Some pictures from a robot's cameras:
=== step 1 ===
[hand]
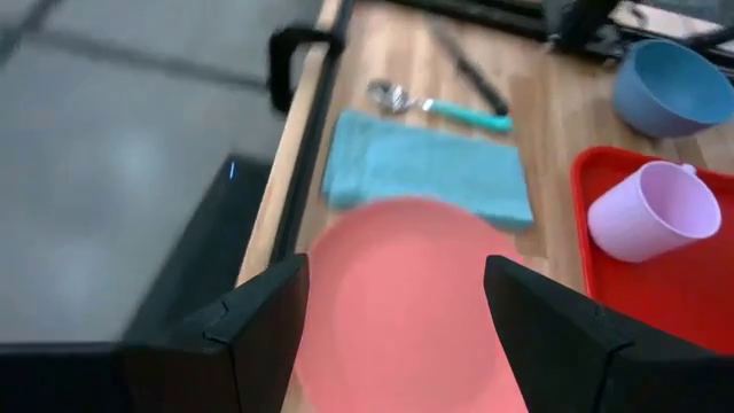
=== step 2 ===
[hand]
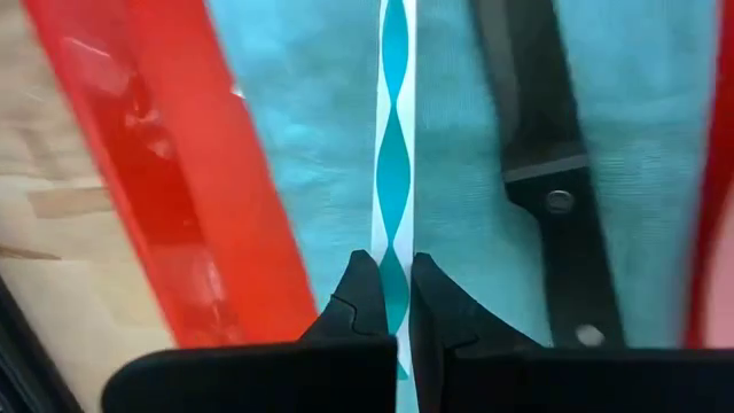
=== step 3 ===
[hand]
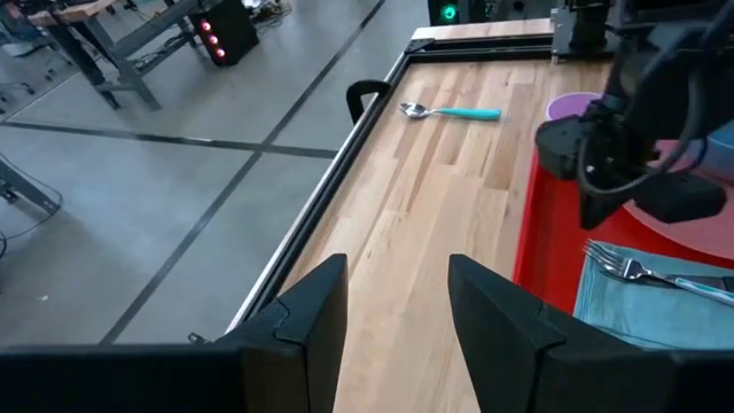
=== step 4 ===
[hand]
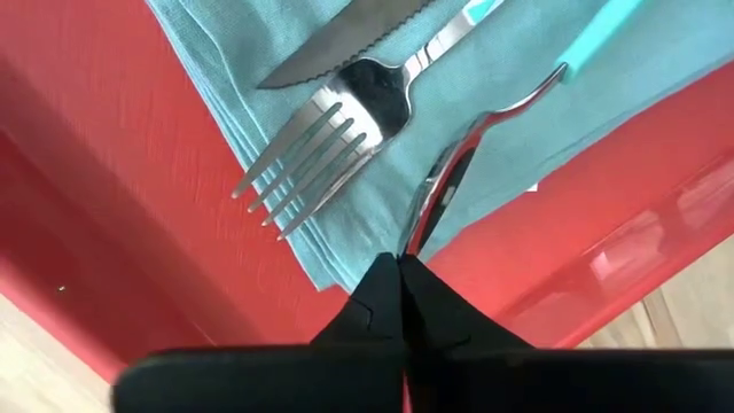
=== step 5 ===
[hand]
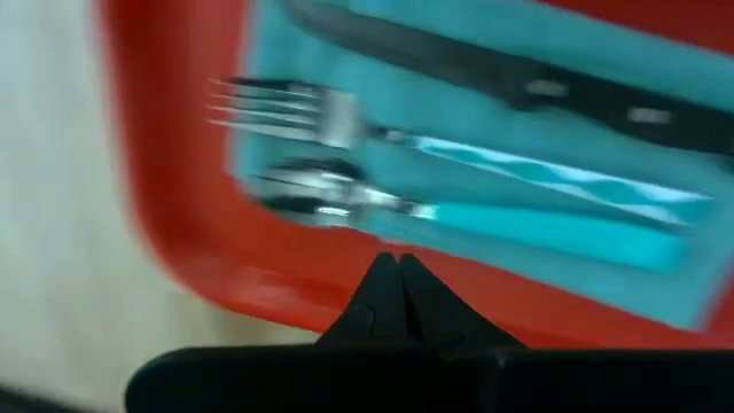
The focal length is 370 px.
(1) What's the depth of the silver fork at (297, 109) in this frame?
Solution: 177mm or so.
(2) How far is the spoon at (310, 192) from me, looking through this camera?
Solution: About 189mm from the camera.
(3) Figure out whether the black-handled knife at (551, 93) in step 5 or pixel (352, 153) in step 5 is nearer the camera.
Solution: Closer: the black-handled knife at (551, 93) in step 5
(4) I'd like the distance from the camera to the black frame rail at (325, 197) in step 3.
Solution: About 623mm.
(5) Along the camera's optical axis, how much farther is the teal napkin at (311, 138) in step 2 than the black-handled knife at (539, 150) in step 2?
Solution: Approximately 23mm.
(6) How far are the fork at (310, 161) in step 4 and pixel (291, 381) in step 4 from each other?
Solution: It's about 96mm.
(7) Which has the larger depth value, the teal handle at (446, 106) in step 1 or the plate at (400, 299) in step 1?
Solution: the teal handle
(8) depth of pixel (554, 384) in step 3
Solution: 57mm.
